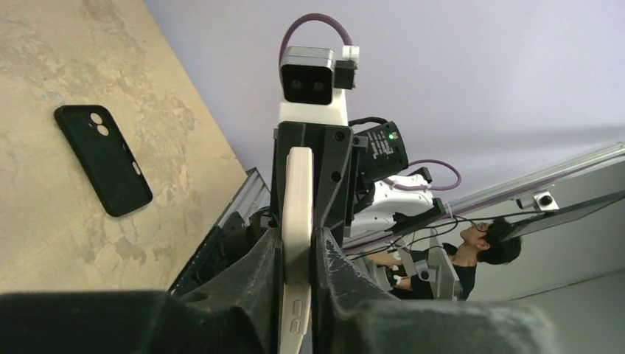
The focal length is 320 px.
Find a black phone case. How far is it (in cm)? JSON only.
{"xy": [102, 153], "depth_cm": 41.6}
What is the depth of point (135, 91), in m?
0.53
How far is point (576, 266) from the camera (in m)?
2.86
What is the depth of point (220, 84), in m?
0.74
